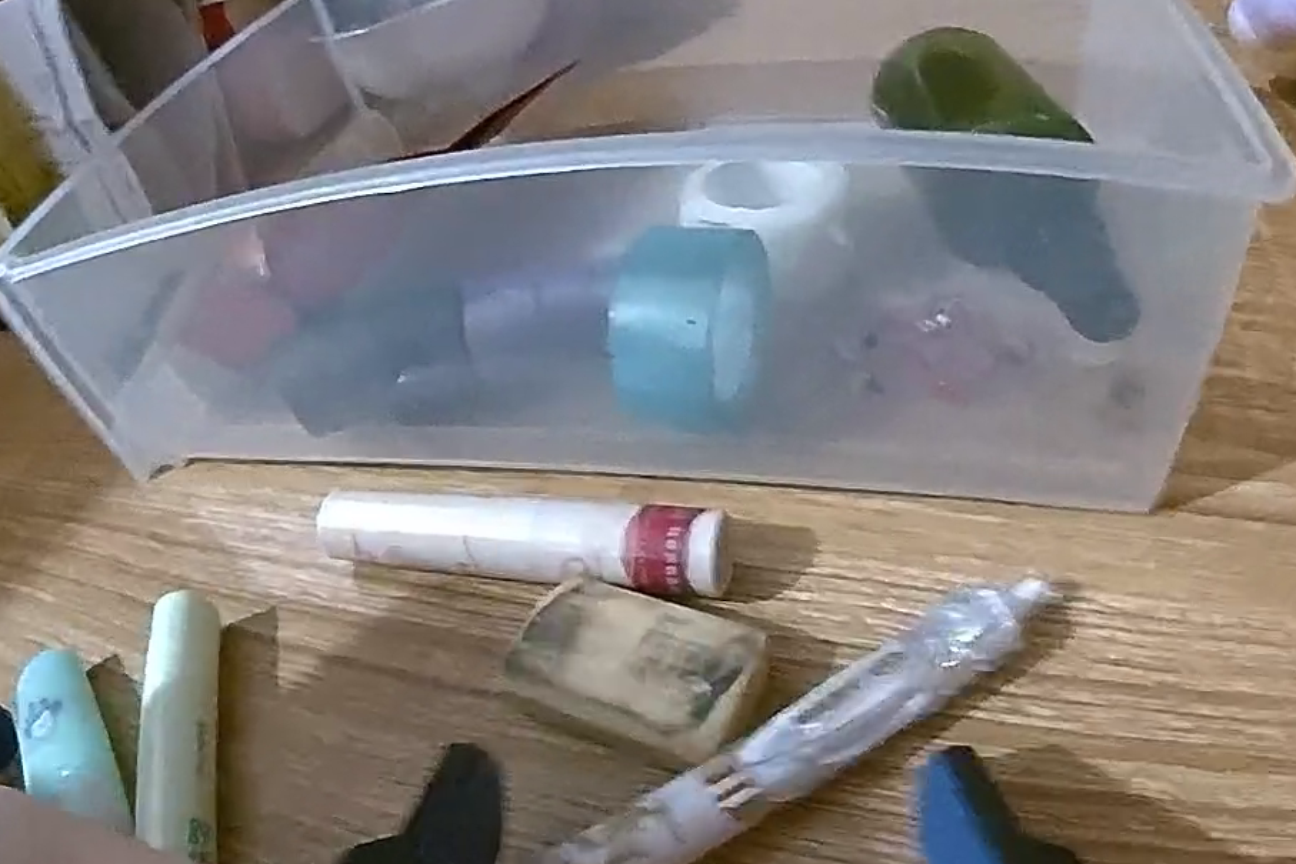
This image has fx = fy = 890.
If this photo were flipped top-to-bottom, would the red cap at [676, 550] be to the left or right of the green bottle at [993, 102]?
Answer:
left
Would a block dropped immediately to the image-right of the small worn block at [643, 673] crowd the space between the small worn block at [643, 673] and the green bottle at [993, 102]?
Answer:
yes
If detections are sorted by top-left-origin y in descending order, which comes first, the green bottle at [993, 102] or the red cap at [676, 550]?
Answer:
the red cap
